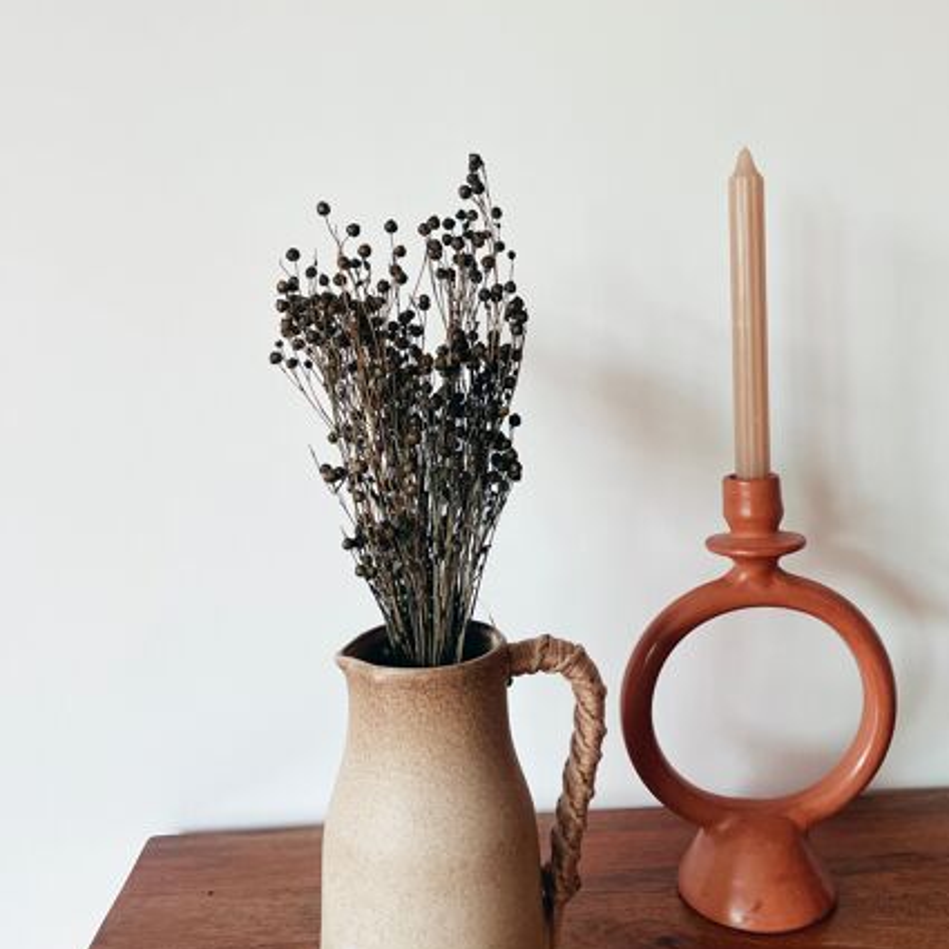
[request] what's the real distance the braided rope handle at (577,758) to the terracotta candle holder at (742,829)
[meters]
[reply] around 0.141 m
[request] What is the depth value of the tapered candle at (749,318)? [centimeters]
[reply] around 78.4 cm
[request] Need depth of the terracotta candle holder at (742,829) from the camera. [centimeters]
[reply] around 79.5 cm
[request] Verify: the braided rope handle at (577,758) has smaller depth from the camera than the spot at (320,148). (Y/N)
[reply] Y
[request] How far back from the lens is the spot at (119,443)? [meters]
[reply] around 0.889 m
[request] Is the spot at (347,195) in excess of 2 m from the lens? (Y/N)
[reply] N
